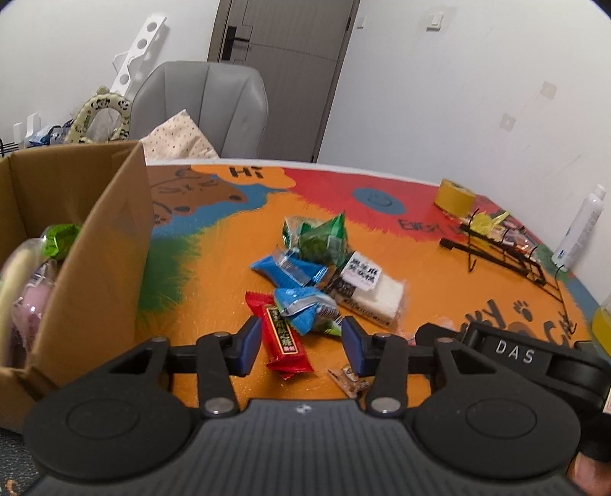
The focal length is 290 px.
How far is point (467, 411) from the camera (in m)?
0.05
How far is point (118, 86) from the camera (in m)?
1.14
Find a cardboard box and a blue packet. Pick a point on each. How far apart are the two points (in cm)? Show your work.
Cardboard box: pixel (94, 186), depth: about 19.2 cm
Blue packet: pixel (308, 309), depth: about 19.0 cm
Gap across the image: about 20.6 cm
Depth gap = 19.2 - 19.0 = 0.2 cm
Distance = sqrt(gap across the image^2 + depth gap^2) = sqrt(20.6^2 + 0.2^2) = 20.6 cm
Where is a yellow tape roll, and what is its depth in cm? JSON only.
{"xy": [457, 200], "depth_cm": 47.0}
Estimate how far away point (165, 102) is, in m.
0.76
